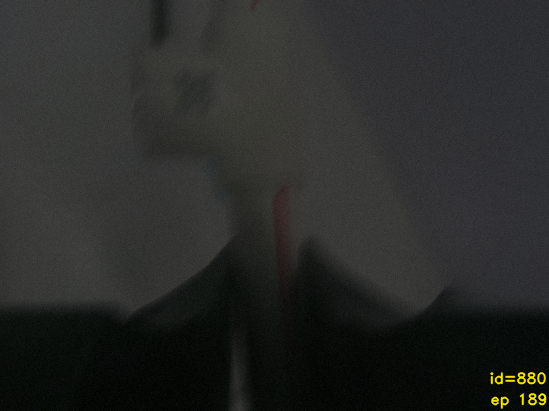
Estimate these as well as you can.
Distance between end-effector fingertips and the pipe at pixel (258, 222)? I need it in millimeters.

Around 44 millimeters

